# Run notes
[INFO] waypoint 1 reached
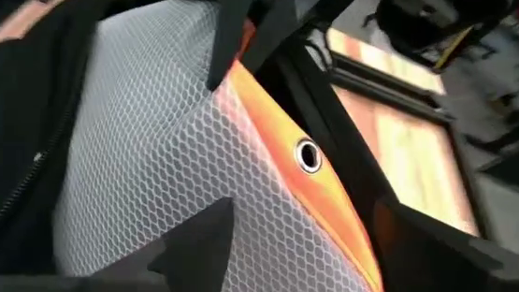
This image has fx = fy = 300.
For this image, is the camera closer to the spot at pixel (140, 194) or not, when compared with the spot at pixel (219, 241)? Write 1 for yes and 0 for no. 0
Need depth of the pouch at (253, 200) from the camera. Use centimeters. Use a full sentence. From the viewpoint of this photo, the pouch at (253, 200) is 11 centimetres away.
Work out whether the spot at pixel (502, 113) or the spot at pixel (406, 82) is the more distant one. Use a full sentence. Comparing the spot at pixel (502, 113) with the spot at pixel (406, 82), the object at greater depth is the spot at pixel (502, 113).
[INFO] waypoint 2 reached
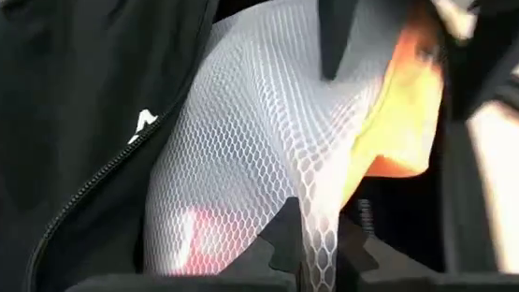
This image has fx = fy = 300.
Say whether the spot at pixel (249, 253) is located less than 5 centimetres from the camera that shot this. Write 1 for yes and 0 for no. 0
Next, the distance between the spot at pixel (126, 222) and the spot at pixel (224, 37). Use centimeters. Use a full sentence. Taking depth into account, the spot at pixel (126, 222) and the spot at pixel (224, 37) are 12 centimetres apart.
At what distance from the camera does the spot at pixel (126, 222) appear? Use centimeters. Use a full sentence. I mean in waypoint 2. The depth at the spot at pixel (126, 222) is 17 centimetres.
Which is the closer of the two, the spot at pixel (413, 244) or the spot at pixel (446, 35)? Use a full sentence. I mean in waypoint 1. Of the spot at pixel (446, 35) and the spot at pixel (413, 244), the one nearer the lens is the spot at pixel (413, 244).
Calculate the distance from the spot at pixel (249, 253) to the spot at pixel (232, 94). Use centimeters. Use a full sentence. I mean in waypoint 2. The segment joining the spot at pixel (249, 253) and the spot at pixel (232, 94) has a length of 10 centimetres.
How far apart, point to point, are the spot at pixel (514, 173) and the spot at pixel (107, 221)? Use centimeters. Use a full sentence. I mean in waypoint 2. The direct distance between the spot at pixel (514, 173) and the spot at pixel (107, 221) works out to 54 centimetres.
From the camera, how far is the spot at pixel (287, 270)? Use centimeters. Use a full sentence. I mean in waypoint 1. Relative to the camera, the spot at pixel (287, 270) sits at a depth of 10 centimetres.
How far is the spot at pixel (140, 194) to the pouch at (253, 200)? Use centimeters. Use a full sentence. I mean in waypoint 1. The real-world distance between the spot at pixel (140, 194) and the pouch at (253, 200) is approximately 5 centimetres.
